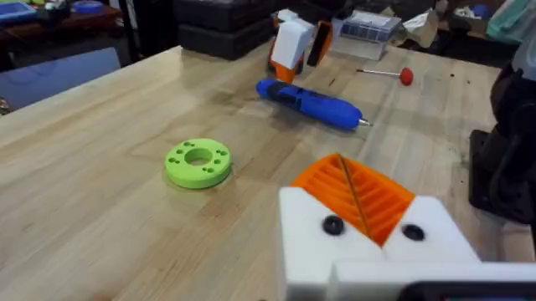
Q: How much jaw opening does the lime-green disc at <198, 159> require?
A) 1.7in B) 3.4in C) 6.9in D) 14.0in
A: B
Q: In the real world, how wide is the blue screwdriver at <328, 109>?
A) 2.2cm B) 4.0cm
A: B
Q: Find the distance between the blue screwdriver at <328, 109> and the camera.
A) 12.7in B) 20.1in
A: B
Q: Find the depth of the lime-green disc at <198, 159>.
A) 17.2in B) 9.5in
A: A
